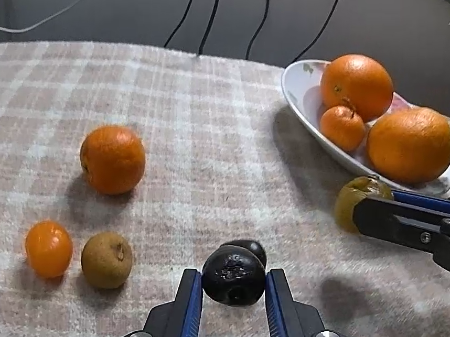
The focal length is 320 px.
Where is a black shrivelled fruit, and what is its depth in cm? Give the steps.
Pixel: (233, 272)
Edges: (202, 275), (265, 275)
Apparent span = 265 − 202 = 63 px
True span ≈ 2.4 cm
Depth = focal length × true span / apparent span = 320 × 2.4 / 63 = 12.2 cm
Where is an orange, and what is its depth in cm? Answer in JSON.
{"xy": [110, 151], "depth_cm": 15.7}
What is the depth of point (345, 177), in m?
0.25
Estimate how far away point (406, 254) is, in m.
0.21
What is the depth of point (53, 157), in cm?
17.9
